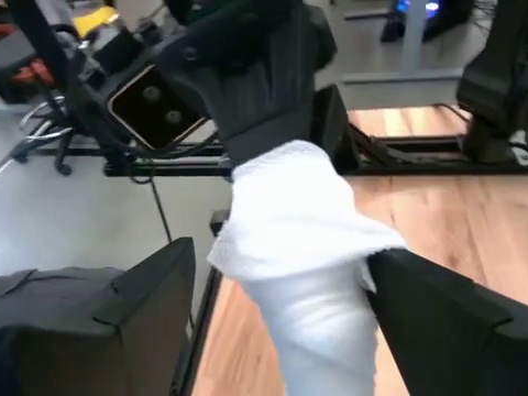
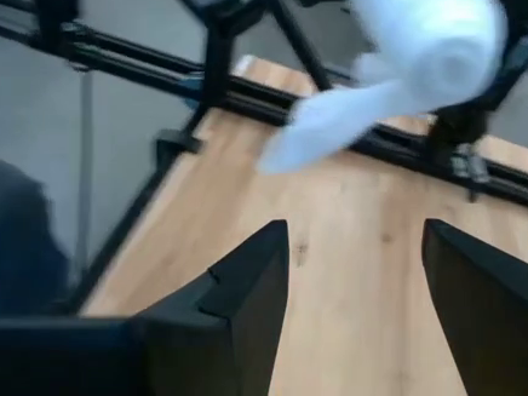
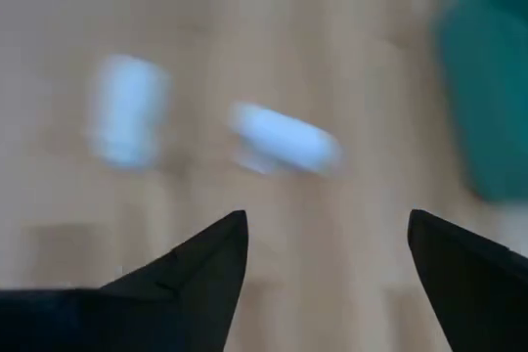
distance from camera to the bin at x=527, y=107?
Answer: The bin at x=527, y=107 sits about 14.9 inches away.
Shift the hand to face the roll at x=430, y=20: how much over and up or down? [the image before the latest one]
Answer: I'd say 0.7 inches to the right and 2.3 inches up.
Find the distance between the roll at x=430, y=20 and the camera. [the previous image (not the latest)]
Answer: Somewhere near 3.8 inches.
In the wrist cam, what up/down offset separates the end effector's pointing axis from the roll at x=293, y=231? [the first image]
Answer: Moving 0.6 inches up aligns it.
